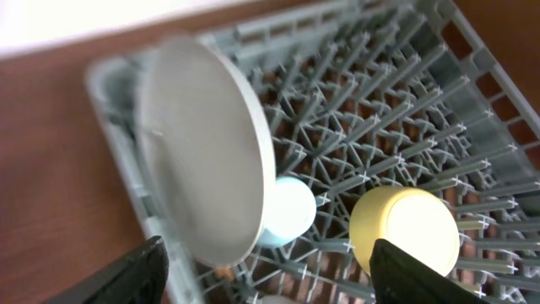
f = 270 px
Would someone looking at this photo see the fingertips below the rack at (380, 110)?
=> yes
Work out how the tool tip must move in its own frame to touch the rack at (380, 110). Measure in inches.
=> right 6.9 inches; down 1.9 inches; forward 13.7 inches
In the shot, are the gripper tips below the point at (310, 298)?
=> no
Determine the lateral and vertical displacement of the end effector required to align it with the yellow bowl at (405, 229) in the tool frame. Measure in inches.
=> right 5.7 inches; down 4.9 inches
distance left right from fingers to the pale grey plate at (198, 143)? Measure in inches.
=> left 2.3 inches
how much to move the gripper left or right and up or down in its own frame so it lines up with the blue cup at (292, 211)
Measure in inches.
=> right 0.9 inches; down 3.4 inches
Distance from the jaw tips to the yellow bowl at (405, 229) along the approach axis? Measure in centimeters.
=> 15.8 centimeters
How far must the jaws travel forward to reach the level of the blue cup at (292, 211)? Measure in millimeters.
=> 137 millimeters
